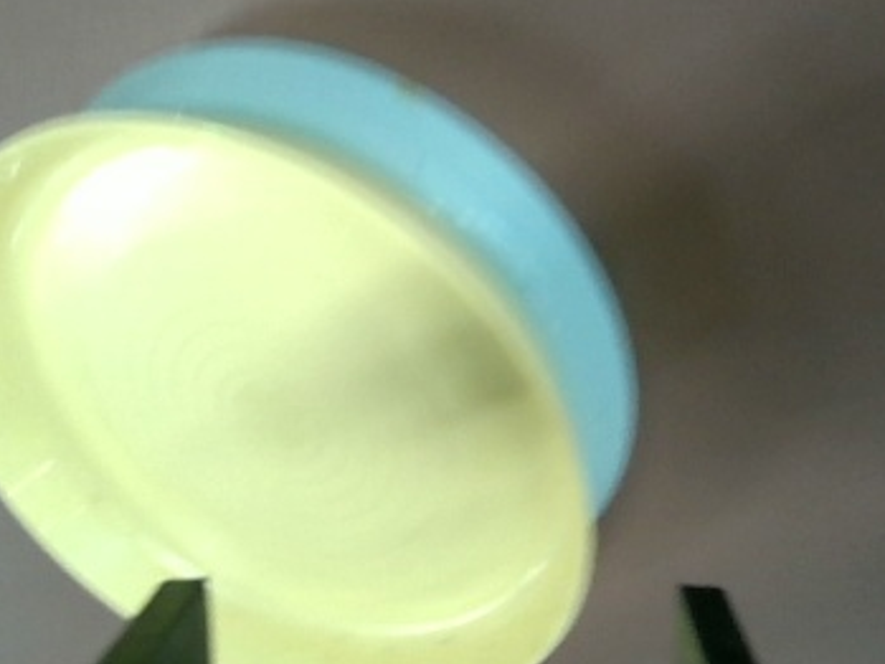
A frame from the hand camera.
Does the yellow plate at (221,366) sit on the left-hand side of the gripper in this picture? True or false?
true
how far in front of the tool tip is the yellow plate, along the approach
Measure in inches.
approx. 3.2 inches
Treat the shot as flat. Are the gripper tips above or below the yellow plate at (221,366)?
below
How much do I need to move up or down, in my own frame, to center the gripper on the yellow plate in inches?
up: 1.0 inches
